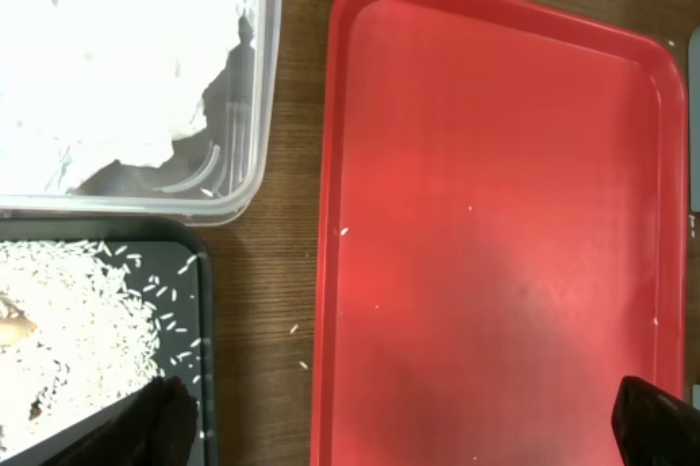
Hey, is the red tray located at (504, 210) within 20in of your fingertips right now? Yes
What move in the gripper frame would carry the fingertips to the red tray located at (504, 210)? 2.8in to the right, 1.7in down, 8.8in forward
